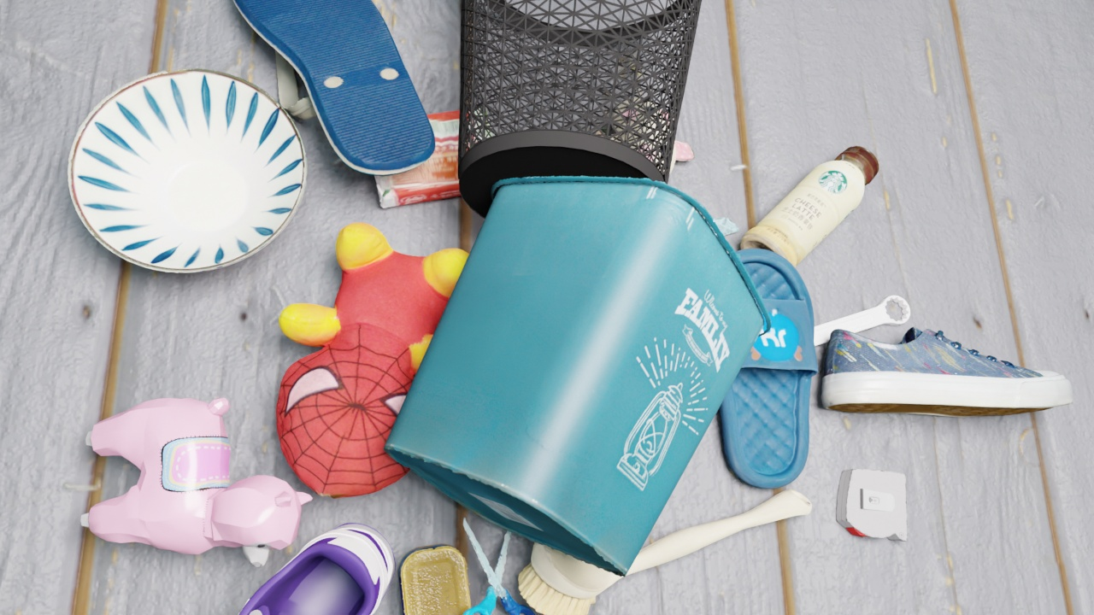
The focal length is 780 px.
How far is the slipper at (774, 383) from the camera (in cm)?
69.1
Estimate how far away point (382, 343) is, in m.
0.573
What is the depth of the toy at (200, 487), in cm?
57.4
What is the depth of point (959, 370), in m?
0.681
